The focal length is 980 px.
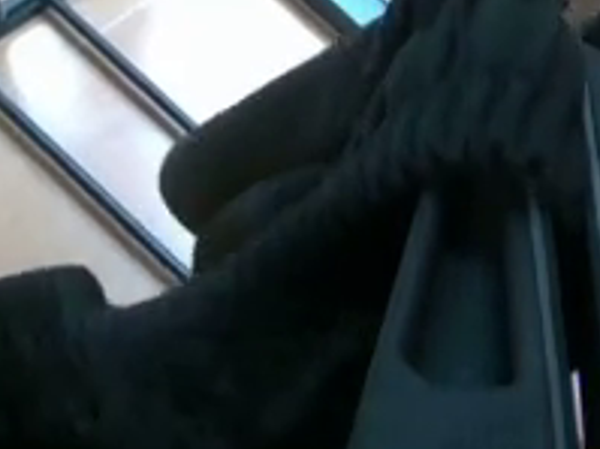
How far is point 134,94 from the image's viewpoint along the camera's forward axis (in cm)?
145.5

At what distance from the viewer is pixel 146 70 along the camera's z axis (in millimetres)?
1474

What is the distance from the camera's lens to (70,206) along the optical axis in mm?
1380

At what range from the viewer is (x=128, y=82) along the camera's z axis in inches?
57.43

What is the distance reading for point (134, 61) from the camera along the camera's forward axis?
1476 millimetres

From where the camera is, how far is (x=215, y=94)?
1.468 m

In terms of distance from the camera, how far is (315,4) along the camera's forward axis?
1.542m

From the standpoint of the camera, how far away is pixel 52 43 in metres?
1.472
